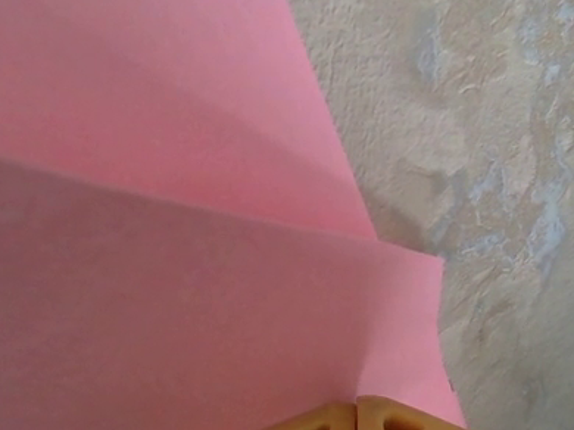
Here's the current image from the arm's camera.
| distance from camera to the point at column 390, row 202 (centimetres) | 8.6 |
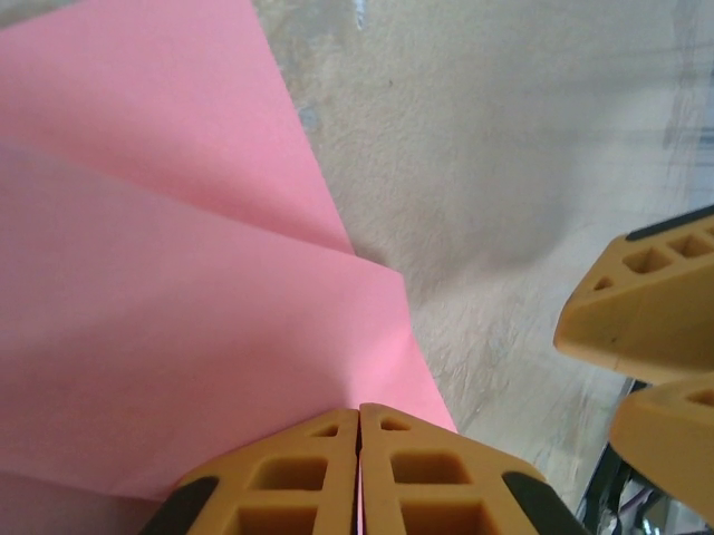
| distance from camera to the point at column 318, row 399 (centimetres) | 8.5 |
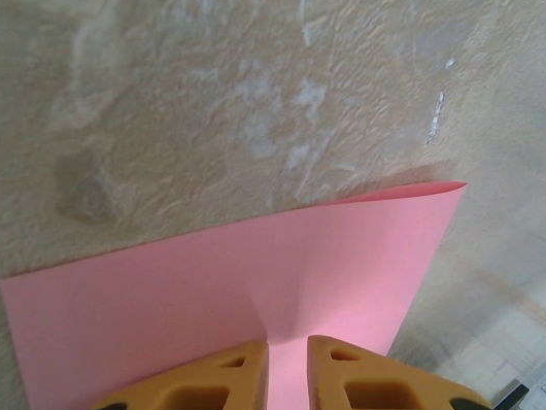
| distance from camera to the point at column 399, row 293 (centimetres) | 11.9 |
